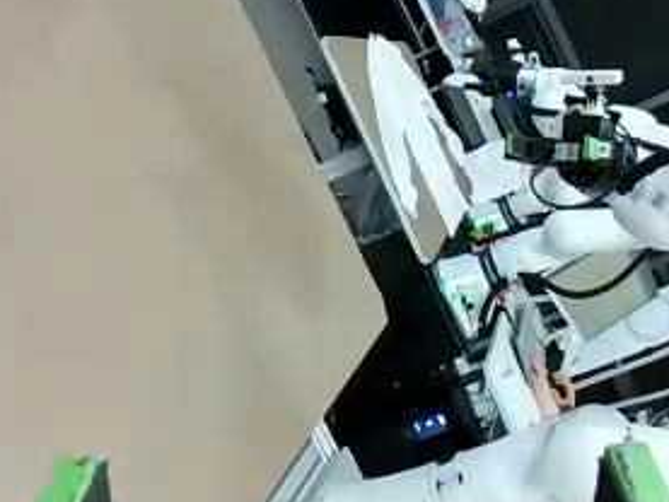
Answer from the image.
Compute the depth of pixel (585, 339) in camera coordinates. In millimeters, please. Depth: 3361 millimeters.
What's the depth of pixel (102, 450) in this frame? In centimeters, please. Roughly 55 centimeters from the viewpoint.
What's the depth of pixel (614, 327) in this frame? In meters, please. 3.39 meters or so.
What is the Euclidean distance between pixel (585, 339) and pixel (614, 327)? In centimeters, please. About 14 centimeters apart.
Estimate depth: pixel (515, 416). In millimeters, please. 2161 millimeters, roughly.
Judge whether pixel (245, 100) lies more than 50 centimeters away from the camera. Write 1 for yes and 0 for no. 1
